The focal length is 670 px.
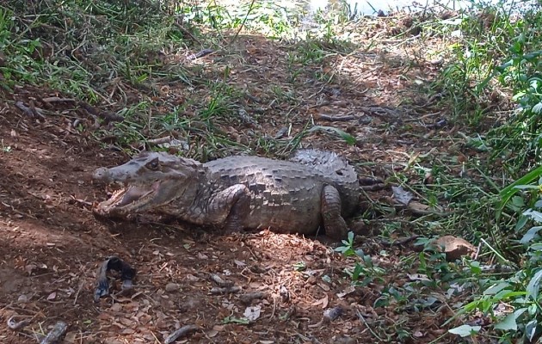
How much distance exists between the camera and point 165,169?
13.1 ft

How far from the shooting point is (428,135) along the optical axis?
5617 millimetres

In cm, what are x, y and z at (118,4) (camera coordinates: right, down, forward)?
(-152, -166, 669)

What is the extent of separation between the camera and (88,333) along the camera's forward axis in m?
2.81

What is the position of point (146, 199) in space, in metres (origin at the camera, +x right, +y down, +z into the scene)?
(-0.72, 0.16, 3.89)

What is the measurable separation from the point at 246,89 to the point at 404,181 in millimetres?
1831

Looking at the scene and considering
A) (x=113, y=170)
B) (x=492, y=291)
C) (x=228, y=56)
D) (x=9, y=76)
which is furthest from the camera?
(x=228, y=56)

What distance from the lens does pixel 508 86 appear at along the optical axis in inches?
225

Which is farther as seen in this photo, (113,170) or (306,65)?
(306,65)

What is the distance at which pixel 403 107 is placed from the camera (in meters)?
6.11

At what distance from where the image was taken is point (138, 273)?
10.8 ft

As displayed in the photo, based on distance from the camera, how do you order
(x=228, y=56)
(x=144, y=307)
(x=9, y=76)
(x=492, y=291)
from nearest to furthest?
(x=492, y=291) < (x=144, y=307) < (x=9, y=76) < (x=228, y=56)

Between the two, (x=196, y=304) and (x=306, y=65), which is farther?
(x=306, y=65)

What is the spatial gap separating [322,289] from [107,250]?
3.64 feet

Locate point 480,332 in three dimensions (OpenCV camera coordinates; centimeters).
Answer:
(90, 69, 288)

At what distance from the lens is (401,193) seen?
4.80 metres

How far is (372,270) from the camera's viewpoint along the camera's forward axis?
339 centimetres

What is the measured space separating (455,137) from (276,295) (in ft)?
9.00

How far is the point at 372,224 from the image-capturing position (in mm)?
4566

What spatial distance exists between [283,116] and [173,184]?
6.49ft

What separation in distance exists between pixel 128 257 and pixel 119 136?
1.38 metres

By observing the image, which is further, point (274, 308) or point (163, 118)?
point (163, 118)

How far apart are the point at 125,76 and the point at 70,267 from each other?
9.16 ft
